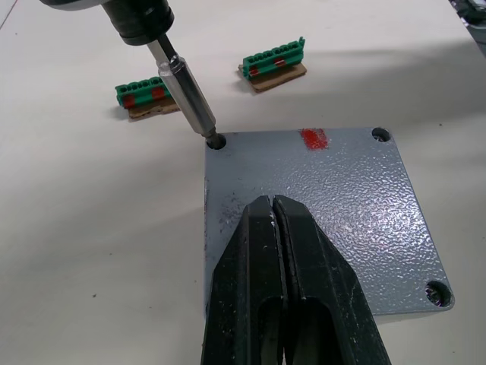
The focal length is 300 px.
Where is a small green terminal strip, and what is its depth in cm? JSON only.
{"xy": [287, 55], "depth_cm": 19.2}
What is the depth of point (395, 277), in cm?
8.8
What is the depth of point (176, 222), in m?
0.140
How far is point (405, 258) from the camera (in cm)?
9.2
